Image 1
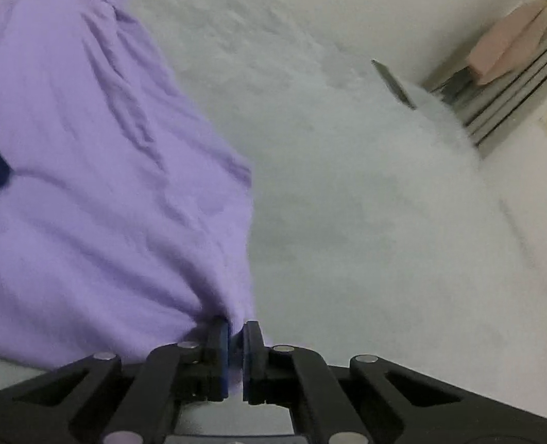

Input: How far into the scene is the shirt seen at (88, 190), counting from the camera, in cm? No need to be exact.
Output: 17
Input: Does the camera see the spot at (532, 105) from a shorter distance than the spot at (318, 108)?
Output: nope
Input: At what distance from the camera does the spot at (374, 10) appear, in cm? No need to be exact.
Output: 163
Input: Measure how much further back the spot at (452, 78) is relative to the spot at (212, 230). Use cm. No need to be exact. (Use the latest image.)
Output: 192
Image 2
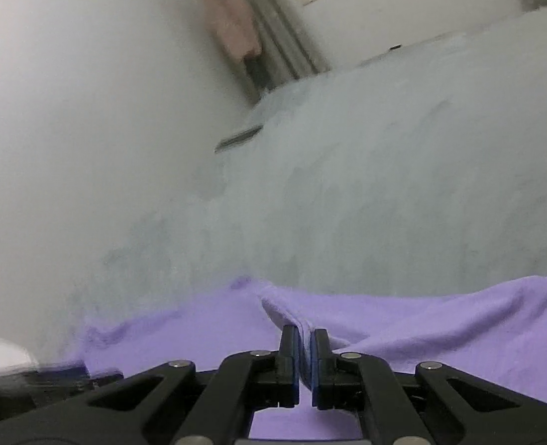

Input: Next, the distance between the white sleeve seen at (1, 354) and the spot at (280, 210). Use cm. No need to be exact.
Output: 48
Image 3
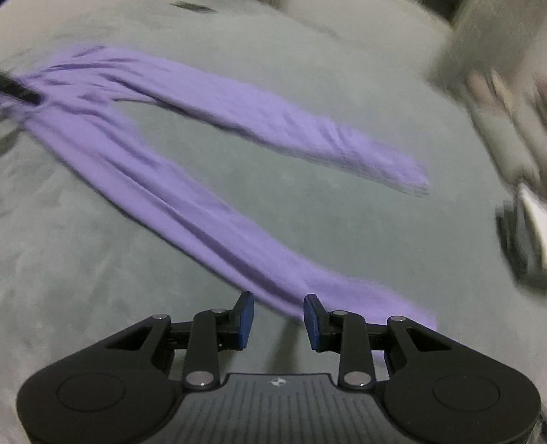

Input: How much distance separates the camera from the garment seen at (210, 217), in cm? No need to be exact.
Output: 20
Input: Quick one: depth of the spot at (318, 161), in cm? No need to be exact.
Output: 30
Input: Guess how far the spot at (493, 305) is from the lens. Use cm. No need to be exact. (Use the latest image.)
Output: 25
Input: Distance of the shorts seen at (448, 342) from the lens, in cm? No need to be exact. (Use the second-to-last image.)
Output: 19
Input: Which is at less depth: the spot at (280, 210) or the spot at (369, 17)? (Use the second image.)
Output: spot at (280, 210)
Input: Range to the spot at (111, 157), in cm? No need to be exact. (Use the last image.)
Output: 21
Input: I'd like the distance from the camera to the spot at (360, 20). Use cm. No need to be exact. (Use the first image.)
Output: 167
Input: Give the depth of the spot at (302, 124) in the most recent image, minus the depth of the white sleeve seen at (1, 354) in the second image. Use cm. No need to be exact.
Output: -7
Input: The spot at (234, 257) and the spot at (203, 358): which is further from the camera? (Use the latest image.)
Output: spot at (234, 257)
